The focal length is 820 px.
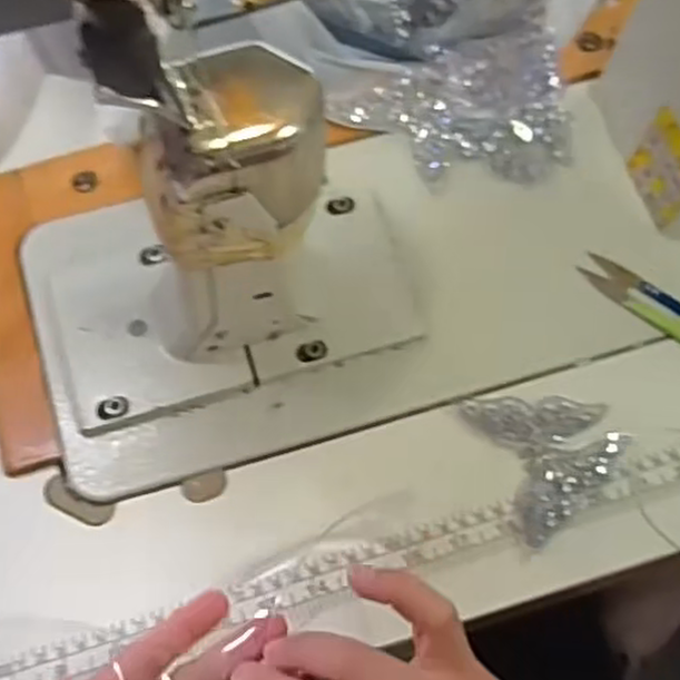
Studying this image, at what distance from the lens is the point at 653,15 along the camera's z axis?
457 millimetres

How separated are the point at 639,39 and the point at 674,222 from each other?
0.336ft

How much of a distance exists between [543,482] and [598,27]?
34.6cm

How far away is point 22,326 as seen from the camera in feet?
1.53

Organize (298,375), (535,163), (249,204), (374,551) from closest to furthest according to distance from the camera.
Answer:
(249,204) < (374,551) < (298,375) < (535,163)

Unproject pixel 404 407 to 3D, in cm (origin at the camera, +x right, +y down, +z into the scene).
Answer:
(3.5, 3.8, 45.3)

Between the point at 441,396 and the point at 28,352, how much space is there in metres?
0.23

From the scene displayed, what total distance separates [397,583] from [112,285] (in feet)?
0.81

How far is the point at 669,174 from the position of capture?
48.1cm

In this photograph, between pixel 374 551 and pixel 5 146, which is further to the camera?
pixel 5 146

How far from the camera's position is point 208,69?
1.051 feet

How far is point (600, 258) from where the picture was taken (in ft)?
1.61

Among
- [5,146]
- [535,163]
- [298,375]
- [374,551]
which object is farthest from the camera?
[5,146]

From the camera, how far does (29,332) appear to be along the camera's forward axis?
1.528ft

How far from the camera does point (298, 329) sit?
1.507 ft

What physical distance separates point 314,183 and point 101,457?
7.52 inches

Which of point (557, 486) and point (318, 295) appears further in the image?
point (318, 295)

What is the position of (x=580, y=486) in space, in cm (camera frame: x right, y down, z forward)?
(12.4, 7.7, 42.7)

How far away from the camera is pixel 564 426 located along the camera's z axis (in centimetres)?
44.5

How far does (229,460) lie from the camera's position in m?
0.44

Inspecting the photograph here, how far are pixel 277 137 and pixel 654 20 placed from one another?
0.830 ft

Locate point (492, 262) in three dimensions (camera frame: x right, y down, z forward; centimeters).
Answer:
(9.1, -4.6, 49.9)

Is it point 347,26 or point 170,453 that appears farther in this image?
point 347,26
